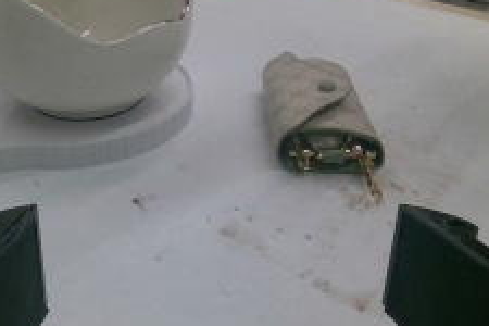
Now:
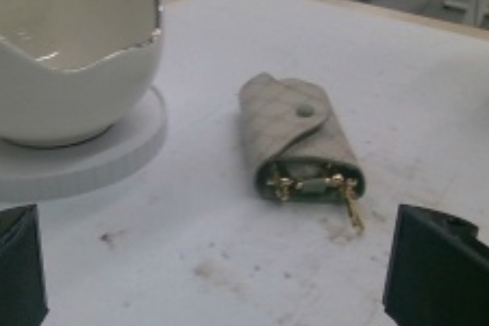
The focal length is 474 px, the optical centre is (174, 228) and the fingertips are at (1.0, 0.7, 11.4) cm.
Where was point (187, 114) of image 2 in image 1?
[212, 92]
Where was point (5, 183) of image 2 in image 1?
[43, 150]
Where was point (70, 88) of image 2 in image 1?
[106, 60]
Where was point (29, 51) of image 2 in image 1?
[67, 25]
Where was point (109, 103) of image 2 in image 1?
[140, 76]
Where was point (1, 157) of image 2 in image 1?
[38, 127]
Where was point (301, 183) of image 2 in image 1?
[322, 154]
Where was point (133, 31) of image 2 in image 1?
[163, 9]
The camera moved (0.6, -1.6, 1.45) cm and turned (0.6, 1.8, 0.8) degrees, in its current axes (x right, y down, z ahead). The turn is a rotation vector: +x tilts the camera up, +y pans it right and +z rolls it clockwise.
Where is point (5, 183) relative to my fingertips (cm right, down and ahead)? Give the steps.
In image 1: (43, 150)
Lens distortion: small
Corrected for the turn = (43, 150) rotated by (-0.6, -1.8, -0.8) degrees = (26, 156)
Shift in y = 156 - 183 = -27 px
Pixels from centre = 156 - 228 = -72 px
Depth = (focal length * move down - pixels from centre * move ahead) / shift = (474 * (-1.6) - (-72) * 1.45) / (-27) = (-758.4 - (-104.4)) / (-27) = -654 / (-27) = 24.2 cm
Right of the camera = (x - centre x) * depth / focal length = (5 - 174) * 24.2 / 474 = -8.6 cm
Down from the camera = (y - centre y) * depth / focal length = (183 - 228) * 24.2 / 474 = -2.3 cm
From the fingertips = (right, down, depth) - fingertips = (-8.6, -2.3, 24.2) - (1.0, 0.7, 11.4) = (-9.6, -3.0, 12.8) cm
Between the fingers? no
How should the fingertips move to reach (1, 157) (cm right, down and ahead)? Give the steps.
In image 1: (38, 127)
Lens distortion: small
Corrected for the turn = (38, 127) rotated by (-0.6, -1.8, -0.8) degrees = (21, 133)
Shift in y = 133 - 157 = -24 px
Pixels from centre = 133 - 228 = -95 px
Depth = (focal length * move down - pixels from centre * move ahead) / shift = (474 * (-1.6) - (-95) * 1.45) / (-24) = (-758.4 - (-137.75)) / (-24) = -620.65 / (-24) = 25.9 cm
Right of the camera = (x - centre x) * depth / focal length = (1 - 174) * 25.9 / 474 = -9.5 cm
Down from the camera = (y - centre y) * depth / focal length = (157 - 228) * 25.9 / 474 = -3.9 cm
From the fingertips = (right, down, depth) - fingertips = (-9.5, -3.9, 25.9) - (1.0, 0.7, 11.4) = (-10.5, -4.6, 14.5) cm
Between the fingers? no
